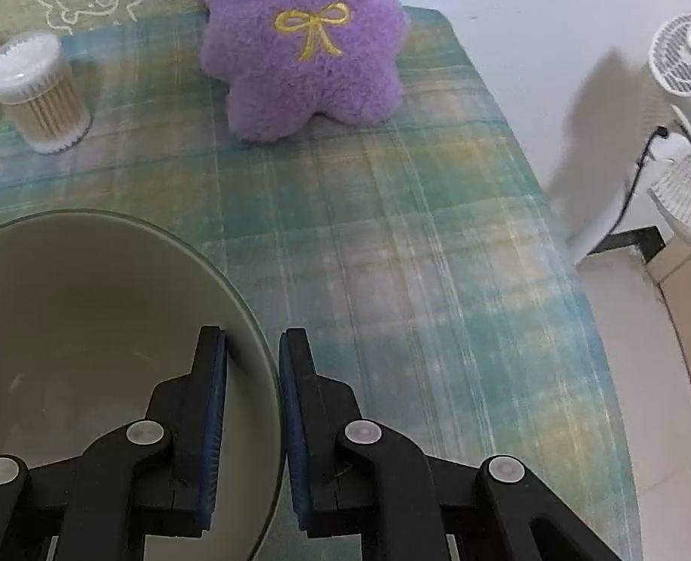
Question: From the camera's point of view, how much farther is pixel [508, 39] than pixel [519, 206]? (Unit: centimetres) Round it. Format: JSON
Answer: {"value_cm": 16}

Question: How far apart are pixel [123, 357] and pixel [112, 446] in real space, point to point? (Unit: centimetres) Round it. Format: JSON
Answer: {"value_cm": 9}

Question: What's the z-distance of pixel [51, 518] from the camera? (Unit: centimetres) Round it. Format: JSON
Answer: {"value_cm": 6}

